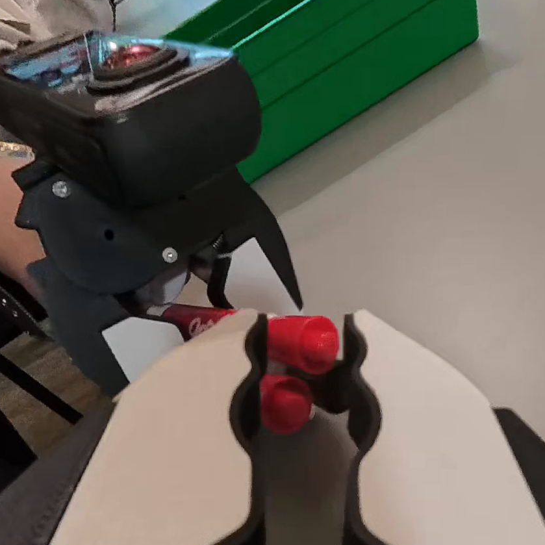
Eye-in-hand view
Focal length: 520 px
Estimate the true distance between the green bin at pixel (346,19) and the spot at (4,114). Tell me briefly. Best guess: 325mm.
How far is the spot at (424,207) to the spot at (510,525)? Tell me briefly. About 292mm apart.
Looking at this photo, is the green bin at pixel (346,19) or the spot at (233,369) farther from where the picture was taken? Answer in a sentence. The green bin at pixel (346,19) is more distant.
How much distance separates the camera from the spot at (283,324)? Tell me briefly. Somewhere near 162mm.
